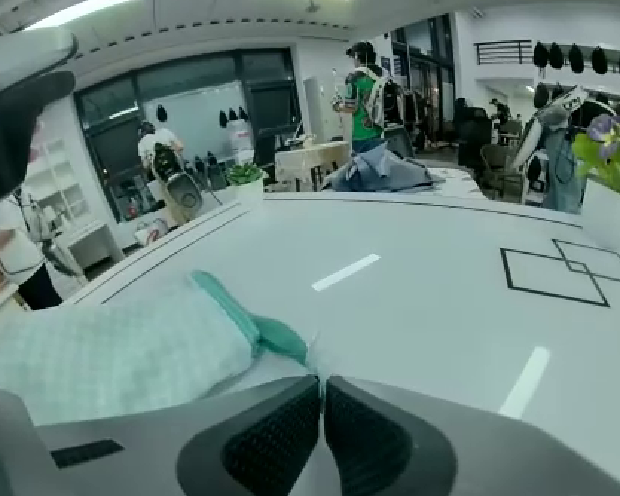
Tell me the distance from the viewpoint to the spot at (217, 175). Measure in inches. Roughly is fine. Its depth is about 136 in.
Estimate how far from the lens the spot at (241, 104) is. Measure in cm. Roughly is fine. 338 cm from the camera.
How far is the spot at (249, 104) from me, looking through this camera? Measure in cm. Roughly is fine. Its depth is about 343 cm.
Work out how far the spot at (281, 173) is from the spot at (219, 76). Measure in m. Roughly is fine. Close to 2.12 m.
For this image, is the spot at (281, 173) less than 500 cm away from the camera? yes
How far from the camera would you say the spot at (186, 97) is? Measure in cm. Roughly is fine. About 295 cm.
